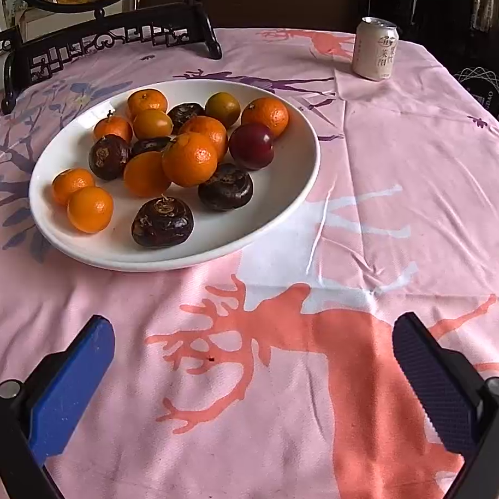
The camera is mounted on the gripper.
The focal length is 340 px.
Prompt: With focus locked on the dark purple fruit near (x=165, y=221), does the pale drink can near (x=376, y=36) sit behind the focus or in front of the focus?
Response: Behind the focus.

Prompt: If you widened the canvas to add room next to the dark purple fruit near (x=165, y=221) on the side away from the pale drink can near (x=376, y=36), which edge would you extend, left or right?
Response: Left.

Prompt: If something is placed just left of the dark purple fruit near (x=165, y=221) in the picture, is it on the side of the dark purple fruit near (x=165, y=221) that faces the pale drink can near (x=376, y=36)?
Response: No.

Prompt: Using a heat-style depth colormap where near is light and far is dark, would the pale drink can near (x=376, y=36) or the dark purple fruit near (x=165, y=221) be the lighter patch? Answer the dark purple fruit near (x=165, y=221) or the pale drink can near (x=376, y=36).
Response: The dark purple fruit.

